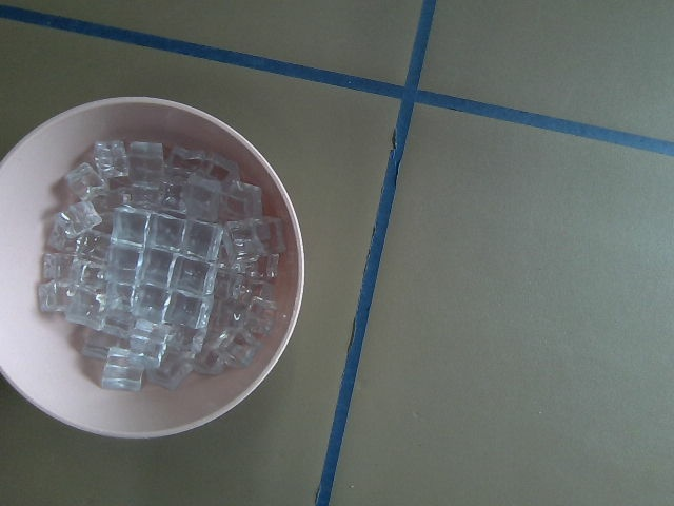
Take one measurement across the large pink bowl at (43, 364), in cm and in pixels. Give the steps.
Real span ≈ 20.1 cm
Edge pixels: (152, 98), (152, 436)
Apparent span = 436 - 98 = 338 px
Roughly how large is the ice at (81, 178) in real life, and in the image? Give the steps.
Real span ≈ 2.2 cm
Edge pixels: (73, 169), (95, 194)
Apparent span = √((95 - 73)² + (194 - 169)²) = 33 px
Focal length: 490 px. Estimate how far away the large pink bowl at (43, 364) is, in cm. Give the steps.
Depth = focal length × real span / apparent span = 490 × 20.1 / 338 = 29.1 cm
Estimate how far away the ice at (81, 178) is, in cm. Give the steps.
Depth = focal length × real span / apparent span = 490 × 2.2 / 33 = 32.7 cm
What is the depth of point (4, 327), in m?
0.31
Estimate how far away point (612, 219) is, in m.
0.38
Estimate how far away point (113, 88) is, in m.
0.38
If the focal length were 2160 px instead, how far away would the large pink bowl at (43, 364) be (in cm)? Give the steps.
Depth = focal length × real span / apparent span = 2160 × 20.1 / 338 = 128.4 cm
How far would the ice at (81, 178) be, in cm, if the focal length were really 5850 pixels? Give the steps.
Depth = focal length × real span / apparent span = 5850 × 2.2 / 33 = 390.0 cm
